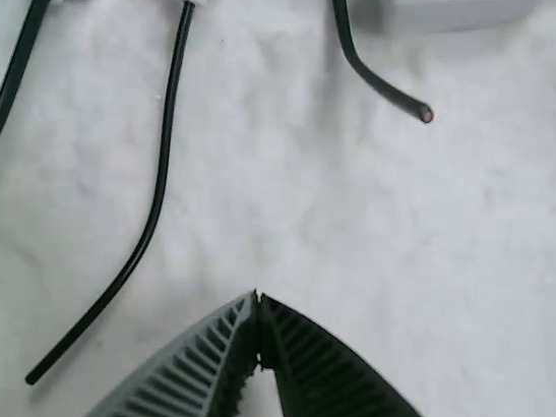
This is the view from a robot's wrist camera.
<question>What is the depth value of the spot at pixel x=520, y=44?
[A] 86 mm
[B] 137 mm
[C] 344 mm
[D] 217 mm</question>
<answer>[B] 137 mm</answer>
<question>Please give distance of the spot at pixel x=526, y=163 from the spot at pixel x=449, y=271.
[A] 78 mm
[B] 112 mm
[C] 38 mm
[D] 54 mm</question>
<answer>[C] 38 mm</answer>
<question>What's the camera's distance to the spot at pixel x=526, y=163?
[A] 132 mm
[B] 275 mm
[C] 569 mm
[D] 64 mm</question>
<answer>[A] 132 mm</answer>
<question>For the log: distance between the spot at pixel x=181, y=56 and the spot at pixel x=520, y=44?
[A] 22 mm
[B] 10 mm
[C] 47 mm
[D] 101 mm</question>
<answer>[D] 101 mm</answer>
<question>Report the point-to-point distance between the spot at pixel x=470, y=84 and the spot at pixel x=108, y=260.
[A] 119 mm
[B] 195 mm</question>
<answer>[A] 119 mm</answer>
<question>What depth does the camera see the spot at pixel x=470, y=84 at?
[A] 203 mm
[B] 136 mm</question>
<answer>[B] 136 mm</answer>
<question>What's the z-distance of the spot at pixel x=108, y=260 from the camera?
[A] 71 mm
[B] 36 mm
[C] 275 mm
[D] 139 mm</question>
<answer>[D] 139 mm</answer>
